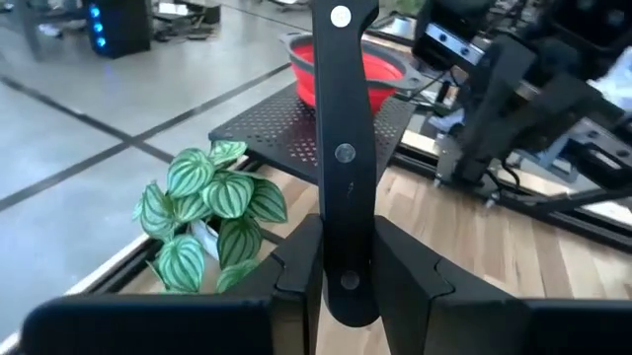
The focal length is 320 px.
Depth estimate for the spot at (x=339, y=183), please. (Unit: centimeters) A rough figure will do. I'd say 10 cm.
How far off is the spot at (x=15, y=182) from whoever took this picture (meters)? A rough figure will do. About 1.59 m from the camera.
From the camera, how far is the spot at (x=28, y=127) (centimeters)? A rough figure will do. That's 197 cm.
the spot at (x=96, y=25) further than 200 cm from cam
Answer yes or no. yes
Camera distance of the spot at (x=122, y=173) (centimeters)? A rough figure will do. Close to 180 cm.
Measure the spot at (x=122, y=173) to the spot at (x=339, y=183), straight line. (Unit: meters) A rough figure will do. Roughly 2.03 m.
